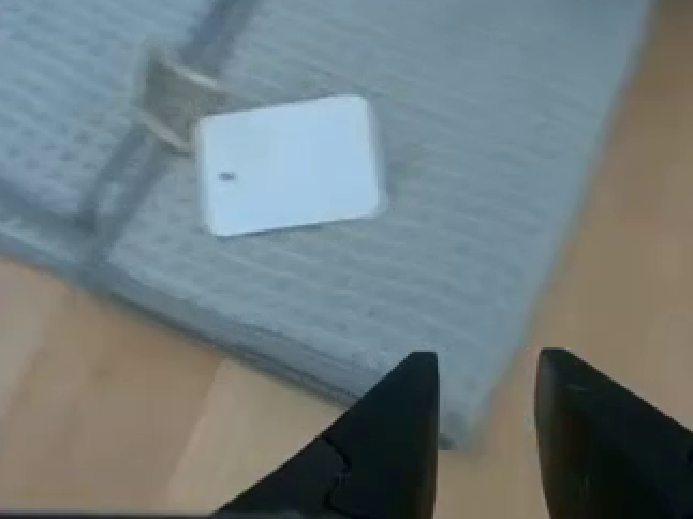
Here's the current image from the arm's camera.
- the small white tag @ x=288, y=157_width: 0.054 metres
